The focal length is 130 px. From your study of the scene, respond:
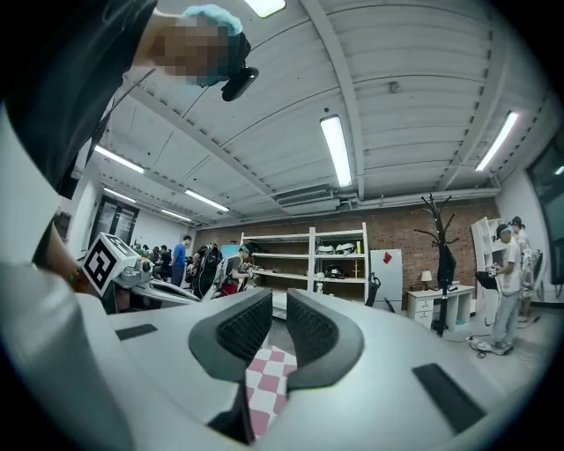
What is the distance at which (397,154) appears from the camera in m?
1.60

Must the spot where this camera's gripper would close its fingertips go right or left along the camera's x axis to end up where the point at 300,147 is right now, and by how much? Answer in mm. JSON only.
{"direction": "right", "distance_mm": 307}

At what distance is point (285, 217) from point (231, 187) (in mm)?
1712

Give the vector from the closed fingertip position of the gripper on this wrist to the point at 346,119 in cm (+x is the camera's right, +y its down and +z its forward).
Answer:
(82.6, -137.3, 121.2)

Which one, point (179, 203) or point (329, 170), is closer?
point (329, 170)

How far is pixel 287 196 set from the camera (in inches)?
119.29

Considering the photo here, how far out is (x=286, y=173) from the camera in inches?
98.74

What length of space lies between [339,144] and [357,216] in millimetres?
2042

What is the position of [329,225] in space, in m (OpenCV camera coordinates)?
(1.180, 0.043, 3.194)

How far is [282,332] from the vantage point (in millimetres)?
2010

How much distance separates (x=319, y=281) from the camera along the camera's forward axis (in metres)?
2.58

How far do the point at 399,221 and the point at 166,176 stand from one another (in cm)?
566.6

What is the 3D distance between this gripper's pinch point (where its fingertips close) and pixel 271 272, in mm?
3060

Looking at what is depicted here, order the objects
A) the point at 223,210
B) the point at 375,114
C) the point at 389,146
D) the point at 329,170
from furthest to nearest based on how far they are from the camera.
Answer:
the point at 223,210 > the point at 329,170 > the point at 389,146 > the point at 375,114

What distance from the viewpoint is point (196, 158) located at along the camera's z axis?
2.17 meters

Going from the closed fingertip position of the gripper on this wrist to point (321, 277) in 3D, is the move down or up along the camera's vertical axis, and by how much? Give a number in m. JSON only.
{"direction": "down", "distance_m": 0.932}

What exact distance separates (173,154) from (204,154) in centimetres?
71.4

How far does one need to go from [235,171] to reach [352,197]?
2444 mm

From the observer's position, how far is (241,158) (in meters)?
2.22

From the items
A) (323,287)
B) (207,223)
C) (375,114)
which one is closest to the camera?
(375,114)

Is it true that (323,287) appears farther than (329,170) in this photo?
Yes

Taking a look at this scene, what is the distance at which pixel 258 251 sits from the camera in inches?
141.39

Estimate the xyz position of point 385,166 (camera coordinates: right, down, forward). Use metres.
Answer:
(1.844, -1.034, 1.898)

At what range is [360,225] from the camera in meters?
2.78

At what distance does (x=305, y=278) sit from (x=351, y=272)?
1046 mm

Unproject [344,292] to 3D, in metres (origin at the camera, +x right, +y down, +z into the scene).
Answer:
(1.348, 1.463, 2.536)
